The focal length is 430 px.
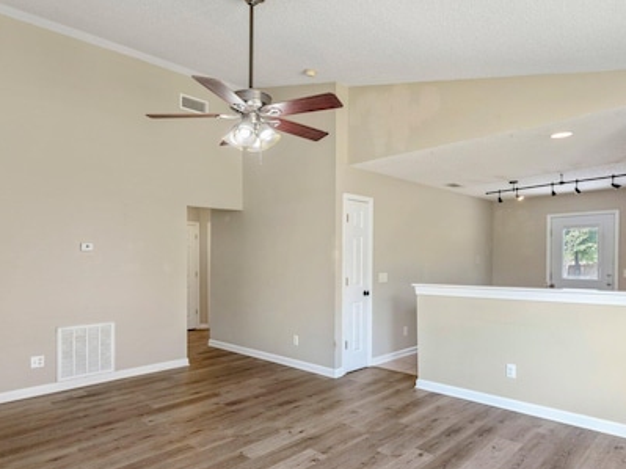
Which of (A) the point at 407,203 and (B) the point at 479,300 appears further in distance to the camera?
(A) the point at 407,203

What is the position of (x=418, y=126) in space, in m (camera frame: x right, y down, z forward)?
(1.08, -1.09, 4.53)

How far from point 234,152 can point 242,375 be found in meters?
2.88

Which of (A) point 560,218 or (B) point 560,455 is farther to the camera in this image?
(A) point 560,218

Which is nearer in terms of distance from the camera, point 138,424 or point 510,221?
point 138,424

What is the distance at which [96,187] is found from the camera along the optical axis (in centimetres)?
470

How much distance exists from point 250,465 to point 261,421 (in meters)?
0.77

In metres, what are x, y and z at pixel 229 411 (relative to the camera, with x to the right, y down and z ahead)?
(-0.74, 1.60, 3.79)

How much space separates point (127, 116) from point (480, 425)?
15.4ft

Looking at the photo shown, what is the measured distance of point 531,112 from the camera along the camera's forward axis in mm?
3734

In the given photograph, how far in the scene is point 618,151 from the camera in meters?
4.50

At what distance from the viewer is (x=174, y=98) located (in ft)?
17.3

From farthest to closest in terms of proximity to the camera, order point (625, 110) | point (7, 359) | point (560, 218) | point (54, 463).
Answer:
point (560, 218)
point (7, 359)
point (625, 110)
point (54, 463)

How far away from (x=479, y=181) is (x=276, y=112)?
4.20 m

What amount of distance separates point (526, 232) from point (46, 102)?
739 cm

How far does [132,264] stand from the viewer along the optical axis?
195 inches

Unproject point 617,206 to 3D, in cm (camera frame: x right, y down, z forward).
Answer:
(480, -42, 677)

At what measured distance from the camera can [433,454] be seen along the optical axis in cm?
294

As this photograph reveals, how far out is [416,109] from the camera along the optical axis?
4.56 m

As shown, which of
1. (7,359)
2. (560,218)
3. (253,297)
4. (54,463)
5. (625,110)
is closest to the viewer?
(54,463)

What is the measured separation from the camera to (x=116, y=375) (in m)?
4.75

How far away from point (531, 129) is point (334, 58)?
184 centimetres

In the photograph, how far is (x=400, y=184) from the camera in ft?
19.6
